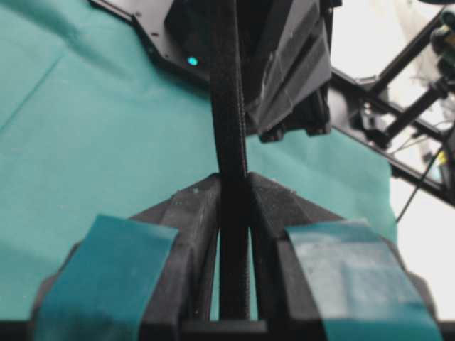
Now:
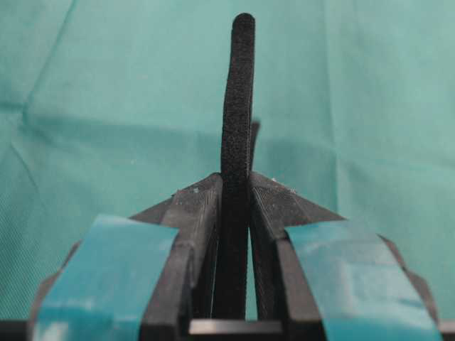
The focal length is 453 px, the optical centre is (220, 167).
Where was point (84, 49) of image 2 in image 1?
[10, 167]
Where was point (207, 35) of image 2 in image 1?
[130, 184]
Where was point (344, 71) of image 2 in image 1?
hidden
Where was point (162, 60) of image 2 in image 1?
[81, 199]
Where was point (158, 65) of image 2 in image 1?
[76, 204]
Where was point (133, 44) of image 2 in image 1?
[59, 175]
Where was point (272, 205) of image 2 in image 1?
on the gripper
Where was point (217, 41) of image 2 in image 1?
[137, 193]
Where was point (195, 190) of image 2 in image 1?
on the gripper
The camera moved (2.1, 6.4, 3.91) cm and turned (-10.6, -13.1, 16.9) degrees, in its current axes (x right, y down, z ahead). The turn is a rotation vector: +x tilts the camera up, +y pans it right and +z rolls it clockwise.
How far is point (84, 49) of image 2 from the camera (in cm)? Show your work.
In image 1: (10, 167)
Lens distortion: small
Without the rotation = (10, 167) rotated by (10.6, 13.1, -16.9) degrees = (120, 129)
Disparity in y = 129 − 49 = 80 px
Pixels from centre = 129 − 167 = -38 px
Depth = (focal length × move down − pixels from centre × move ahead) ÷ disparity = (453 × 6.4 − (-38) × 3.91) ÷ 80 = (2899.2 − (-148.58)) ÷ 80 = 3047.78 ÷ 80 = 38.1 cm
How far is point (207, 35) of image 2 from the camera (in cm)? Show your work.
In image 1: (130, 184)
Lens distortion: small
Without the rotation = (130, 184) rotated by (10.6, 13.1, -16.9) degrees = (230, 111)
Disparity in y = 111 − 35 = 76 px
Pixels from centre = 111 − 167 = -56 px
Depth = (focal length × move down − pixels from centre × move ahead) ÷ disparity = (453 × 6.4 − (-56) × 3.91) ÷ 76 = (2899.2 − (-218.96)) ÷ 76 = 3118.16 ÷ 76 = 41.0 cm
